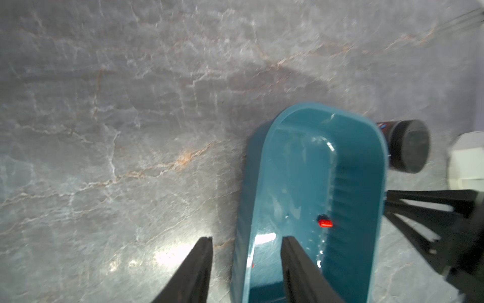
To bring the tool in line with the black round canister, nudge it right.
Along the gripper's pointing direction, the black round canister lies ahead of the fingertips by 0.140 meters.
